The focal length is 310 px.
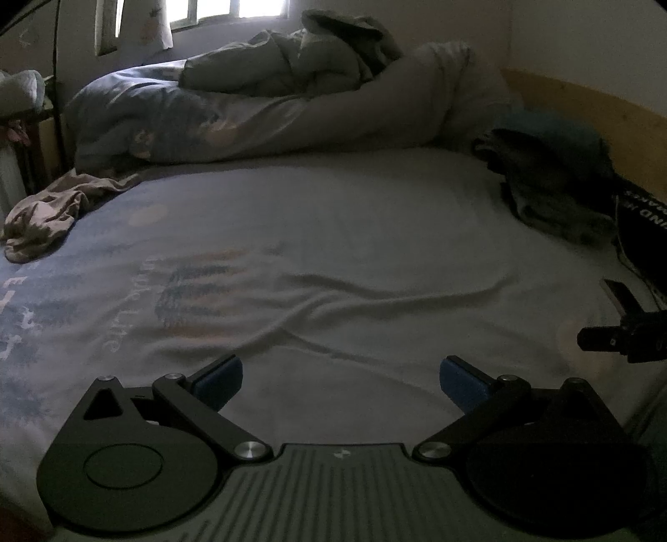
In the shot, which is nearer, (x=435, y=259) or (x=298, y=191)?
(x=435, y=259)

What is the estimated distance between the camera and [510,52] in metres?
1.074

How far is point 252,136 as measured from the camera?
2.178 feet

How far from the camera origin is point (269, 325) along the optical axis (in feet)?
0.917

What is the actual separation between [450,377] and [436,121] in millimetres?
945

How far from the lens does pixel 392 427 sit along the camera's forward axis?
8.39 inches

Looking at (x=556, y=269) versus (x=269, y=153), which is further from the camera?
(x=269, y=153)

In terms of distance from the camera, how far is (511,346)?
284mm

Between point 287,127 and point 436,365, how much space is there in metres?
0.643

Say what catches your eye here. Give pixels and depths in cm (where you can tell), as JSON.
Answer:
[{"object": "crumpled beige garment", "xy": [46, 213]}, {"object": "bunched duvet", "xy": [292, 113], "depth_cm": 67.0}, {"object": "wooden headboard", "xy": [584, 109], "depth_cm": 79.1}, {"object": "bed", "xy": [354, 234], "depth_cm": 42.8}]

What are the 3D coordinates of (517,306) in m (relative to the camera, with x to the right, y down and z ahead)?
(0.208, 0.026, 0.333)

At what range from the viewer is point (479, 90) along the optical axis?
803mm

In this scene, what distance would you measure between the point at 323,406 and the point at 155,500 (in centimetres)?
19.2

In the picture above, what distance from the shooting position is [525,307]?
0.332 m

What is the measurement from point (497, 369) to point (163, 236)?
0.453m

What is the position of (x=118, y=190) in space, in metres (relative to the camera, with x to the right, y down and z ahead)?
(-0.497, -0.209, 0.541)

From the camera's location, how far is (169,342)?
0.250 metres

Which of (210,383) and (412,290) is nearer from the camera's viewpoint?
(210,383)
